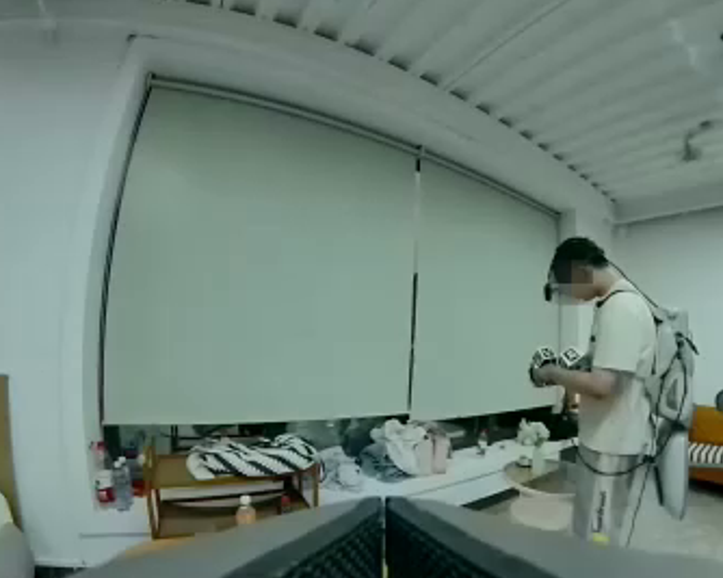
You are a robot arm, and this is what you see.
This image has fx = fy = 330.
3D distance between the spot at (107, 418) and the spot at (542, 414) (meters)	3.196
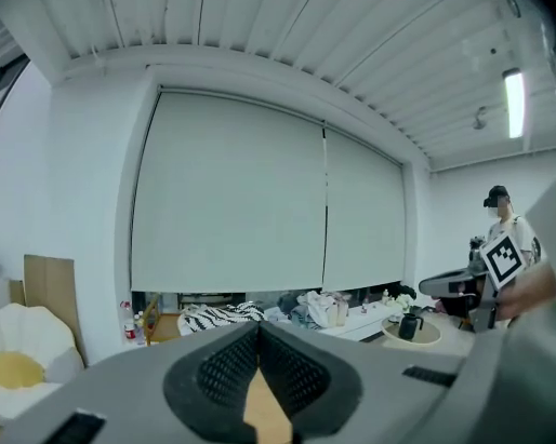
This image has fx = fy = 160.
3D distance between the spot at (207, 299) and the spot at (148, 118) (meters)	1.640
